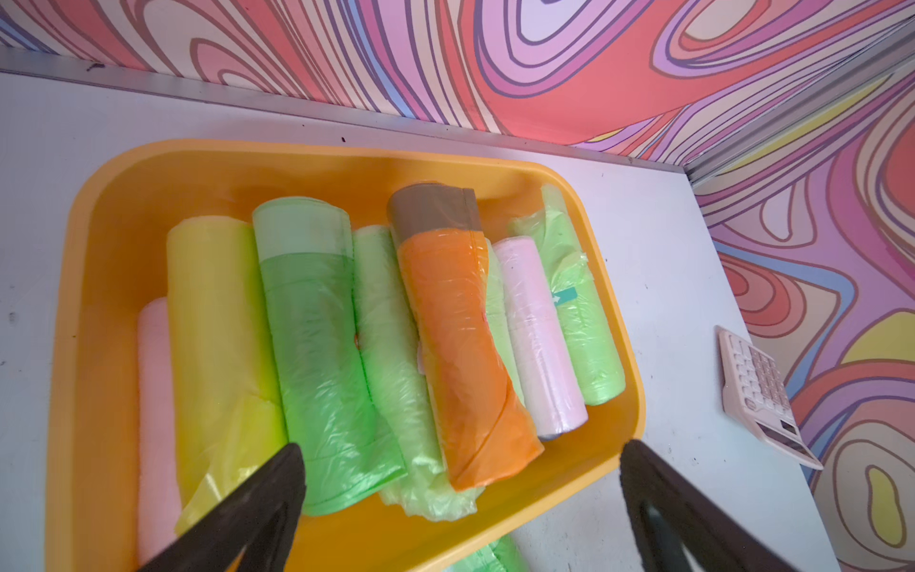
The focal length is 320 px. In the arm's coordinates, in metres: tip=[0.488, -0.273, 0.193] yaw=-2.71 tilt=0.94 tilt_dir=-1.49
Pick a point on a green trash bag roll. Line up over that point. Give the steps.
Green trash bag roll: at (341, 434)
Where the gripper would land: (391, 445)
Gap right in the picture ≈ -0.025 m
Gap up in the picture ≈ 0.005 m
Picture right, in the arm's axes = (cos(yaw), sin(yaw)) = (cos(-2.71), sin(-2.71)) = (-0.908, -0.418)
Picture up, in the arm's axes = (-sin(yaw), cos(yaw)) = (0.418, -0.908)
Move = gap right * picture right + gap up * picture up = -0.025 * (-0.908, -0.418) + 0.005 * (0.418, -0.908) = (0.025, 0.006) m
New position = tip + move = (0.488, -0.273) + (0.025, 0.006) = (0.513, -0.267) m
Length of the move = sqrt(0.025^2 + 0.006^2) = 0.026 m
Lined up to begin with (within 0.02 m)? 0.026 >= 0.02, so no
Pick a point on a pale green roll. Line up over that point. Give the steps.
Pale green roll: at (427, 497)
Where the gripper would land: (391, 445)
Gap right in the picture ≈ 0.019 m
Gap up in the picture ≈ -0.022 m
Picture right, in the arm's axes = (cos(yaw), sin(yaw)) = (cos(-2.71), sin(-2.71)) = (-0.908, -0.418)
Picture up, in the arm's axes = (-sin(yaw), cos(yaw)) = (0.418, -0.908)
Move = gap right * picture right + gap up * picture up = 0.019 * (-0.908, -0.418) + (-0.022) * (0.418, -0.908) = (-0.026, 0.012) m
New position = tip + move = (0.488, -0.273) + (-0.026, 0.012) = (0.462, -0.261) m
Length of the move = sqrt((-0.026)^2 + 0.012^2) = 0.029 m
Lined up to begin with (within 0.02 m)? 0.029 >= 0.02, so no
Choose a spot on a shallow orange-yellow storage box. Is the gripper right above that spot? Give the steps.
Shallow orange-yellow storage box: at (169, 181)
Where the gripper would land: (391, 445)
Gap right in the picture ≈ -0.136 m
Gap up in the picture ≈ 0.134 m
Picture right, in the arm's axes = (cos(yaw), sin(yaw)) = (cos(-2.71), sin(-2.71)) = (-0.908, -0.418)
Picture up, in the arm's axes = (-sin(yaw), cos(yaw)) = (0.418, -0.908)
Move = gap right * picture right + gap up * picture up = -0.136 * (-0.908, -0.418) + 0.134 * (0.418, -0.908) = (0.180, -0.065) m
New position = tip + move = (0.488, -0.273) + (0.180, -0.065) = (0.668, -0.338) m
Length of the move = sqrt(0.180^2 + (-0.065)^2) = 0.191 m
Lined up (within 0.02 m)? 0.191 >= 0.02, so no
